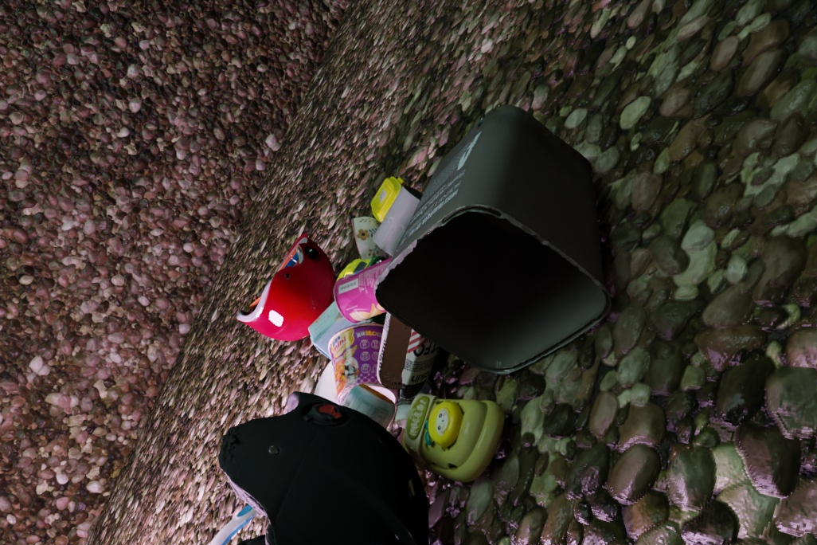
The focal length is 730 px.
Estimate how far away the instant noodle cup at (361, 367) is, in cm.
104.7
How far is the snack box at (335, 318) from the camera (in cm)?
122.4
